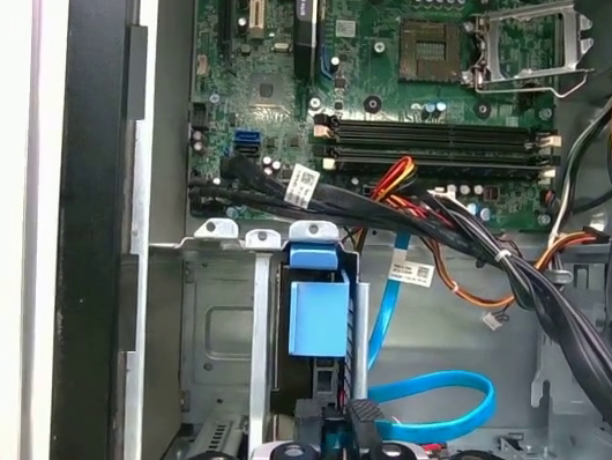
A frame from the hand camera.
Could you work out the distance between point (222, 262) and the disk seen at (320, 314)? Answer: 16.5cm
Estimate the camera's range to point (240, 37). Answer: 30.7cm
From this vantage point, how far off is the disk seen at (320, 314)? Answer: 16.1cm
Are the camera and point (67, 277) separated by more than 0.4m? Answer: No
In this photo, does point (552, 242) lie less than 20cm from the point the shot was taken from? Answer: No
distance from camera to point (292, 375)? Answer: 16.4cm
